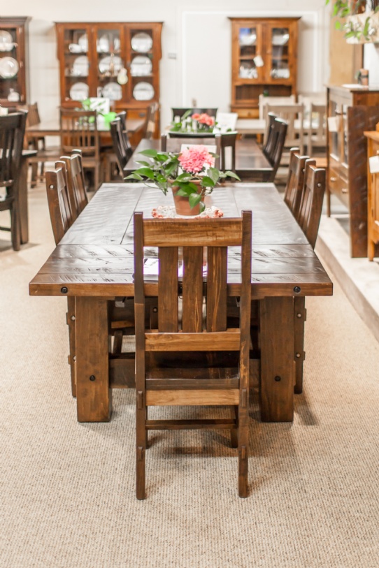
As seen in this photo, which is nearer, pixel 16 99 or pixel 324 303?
pixel 324 303

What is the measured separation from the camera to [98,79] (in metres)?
9.51

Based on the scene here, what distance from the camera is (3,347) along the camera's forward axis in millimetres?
3518

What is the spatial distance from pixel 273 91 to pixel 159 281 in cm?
820

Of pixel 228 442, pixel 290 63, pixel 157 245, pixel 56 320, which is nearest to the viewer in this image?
pixel 157 245

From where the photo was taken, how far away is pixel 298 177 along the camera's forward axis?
128 inches

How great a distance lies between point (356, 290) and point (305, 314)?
48.6 inches

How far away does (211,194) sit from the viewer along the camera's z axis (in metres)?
3.85

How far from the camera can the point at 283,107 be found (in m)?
7.56

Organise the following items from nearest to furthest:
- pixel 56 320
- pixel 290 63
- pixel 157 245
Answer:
pixel 157 245, pixel 56 320, pixel 290 63

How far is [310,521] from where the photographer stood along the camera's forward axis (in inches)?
82.6

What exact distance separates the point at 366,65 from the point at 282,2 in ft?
13.5

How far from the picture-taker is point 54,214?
110 inches

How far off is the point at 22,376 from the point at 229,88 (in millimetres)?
7417

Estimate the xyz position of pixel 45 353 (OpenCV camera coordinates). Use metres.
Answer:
(-0.71, 0.34, 3.44)

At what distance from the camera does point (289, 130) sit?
25.7 ft

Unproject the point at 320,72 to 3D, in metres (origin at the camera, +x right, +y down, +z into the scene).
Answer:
(1.80, -2.90, 9.65)

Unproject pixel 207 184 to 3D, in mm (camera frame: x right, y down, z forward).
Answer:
(67, -370, 2627)

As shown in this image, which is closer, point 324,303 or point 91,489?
point 91,489

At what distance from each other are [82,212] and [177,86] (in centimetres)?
695

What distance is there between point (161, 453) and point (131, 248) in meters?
0.75

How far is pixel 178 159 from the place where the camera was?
2.77 m

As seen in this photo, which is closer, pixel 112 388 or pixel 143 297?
pixel 143 297
